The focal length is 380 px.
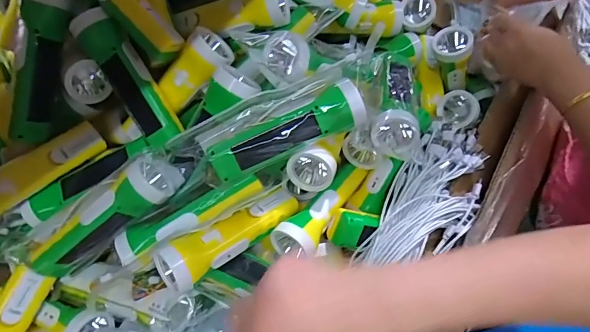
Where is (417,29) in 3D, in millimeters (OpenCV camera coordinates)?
(182, -203, 571)

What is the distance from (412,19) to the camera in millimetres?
588

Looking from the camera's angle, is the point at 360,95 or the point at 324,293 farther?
the point at 360,95

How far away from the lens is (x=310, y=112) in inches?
15.47

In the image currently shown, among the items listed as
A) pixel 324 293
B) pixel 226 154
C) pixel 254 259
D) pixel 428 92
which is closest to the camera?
pixel 324 293

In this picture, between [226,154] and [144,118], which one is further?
[144,118]

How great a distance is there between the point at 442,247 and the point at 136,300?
344mm

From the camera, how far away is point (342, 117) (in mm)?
392

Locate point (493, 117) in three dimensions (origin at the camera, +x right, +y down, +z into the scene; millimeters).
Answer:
(271, -66, 527)

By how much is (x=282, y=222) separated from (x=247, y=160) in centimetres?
8.7

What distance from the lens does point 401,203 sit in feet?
1.510

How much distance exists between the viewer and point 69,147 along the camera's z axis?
44.4 centimetres

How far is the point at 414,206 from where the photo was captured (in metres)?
0.450

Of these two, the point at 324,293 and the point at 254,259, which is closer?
the point at 324,293

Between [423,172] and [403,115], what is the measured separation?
3.48 inches

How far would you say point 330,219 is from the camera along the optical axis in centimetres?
45.0

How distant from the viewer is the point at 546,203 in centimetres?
58.3

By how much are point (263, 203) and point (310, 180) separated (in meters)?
0.061

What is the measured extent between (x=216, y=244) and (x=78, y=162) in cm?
20.2

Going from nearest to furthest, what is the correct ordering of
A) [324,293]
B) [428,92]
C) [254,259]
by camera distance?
[324,293] < [254,259] < [428,92]

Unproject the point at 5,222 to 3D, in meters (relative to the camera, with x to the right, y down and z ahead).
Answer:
(-0.353, 0.069, 0.470)

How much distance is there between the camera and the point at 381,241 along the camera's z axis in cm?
43.8

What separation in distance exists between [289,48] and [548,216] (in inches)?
18.58
